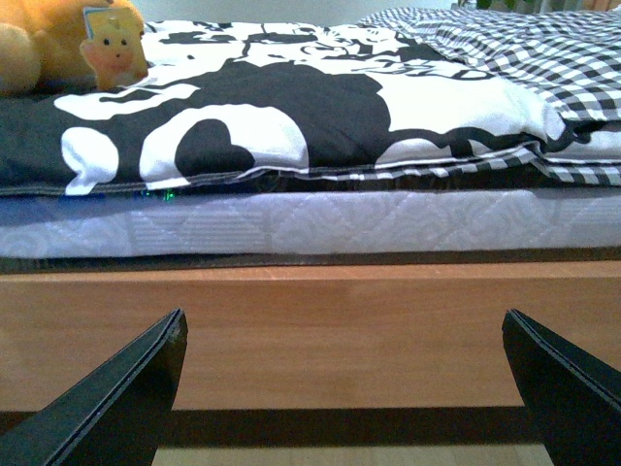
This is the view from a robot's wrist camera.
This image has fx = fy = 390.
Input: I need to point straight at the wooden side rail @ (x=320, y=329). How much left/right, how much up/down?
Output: 0.0 cm left, 15.3 cm down
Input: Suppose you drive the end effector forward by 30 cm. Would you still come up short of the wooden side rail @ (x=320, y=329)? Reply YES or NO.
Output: NO
